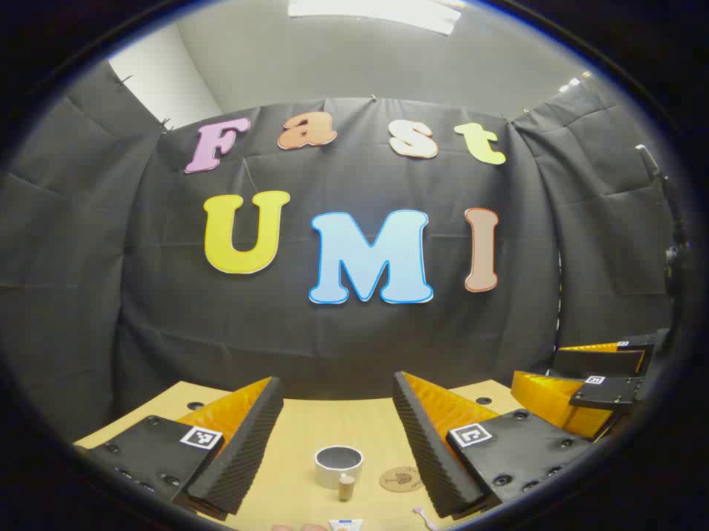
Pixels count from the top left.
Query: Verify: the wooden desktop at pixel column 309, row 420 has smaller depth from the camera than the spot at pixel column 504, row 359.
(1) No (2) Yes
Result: 2
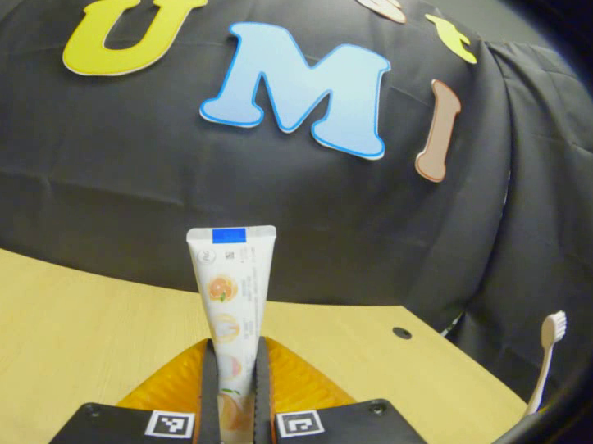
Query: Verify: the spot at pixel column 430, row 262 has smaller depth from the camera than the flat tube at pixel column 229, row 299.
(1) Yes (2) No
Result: 2
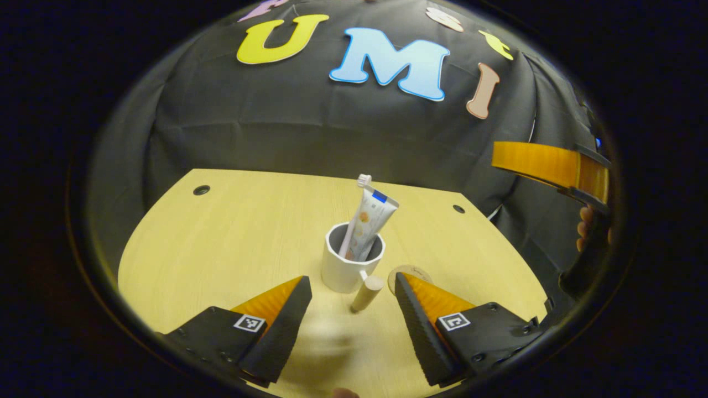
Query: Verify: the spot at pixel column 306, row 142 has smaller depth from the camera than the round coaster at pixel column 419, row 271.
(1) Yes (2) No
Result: 2
